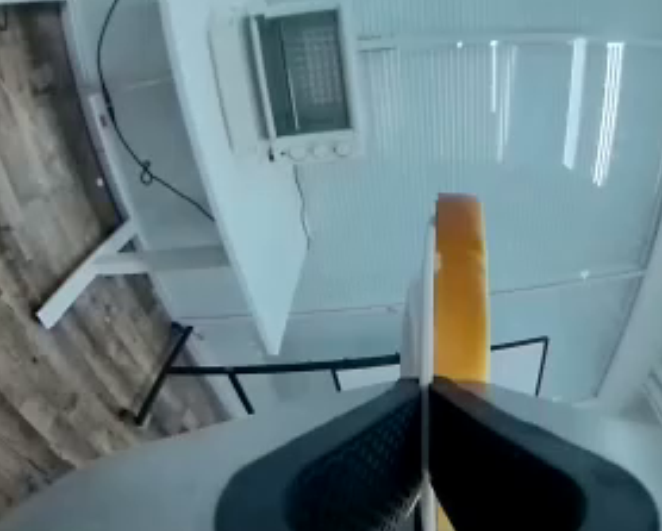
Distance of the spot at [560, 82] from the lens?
Approx. 96.3 centimetres
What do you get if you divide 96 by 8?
12.
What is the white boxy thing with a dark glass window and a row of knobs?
It looks like a small countertop oven or microwave.
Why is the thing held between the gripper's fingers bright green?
It isn't green; it's orange and white.
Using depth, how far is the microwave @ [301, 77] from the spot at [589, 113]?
Approx. 104.6 centimetres
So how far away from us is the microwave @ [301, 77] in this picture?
Approx. 105.7 centimetres
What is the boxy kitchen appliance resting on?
A white tabletop.
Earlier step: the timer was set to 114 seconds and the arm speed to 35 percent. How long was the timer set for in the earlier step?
114 seconds.
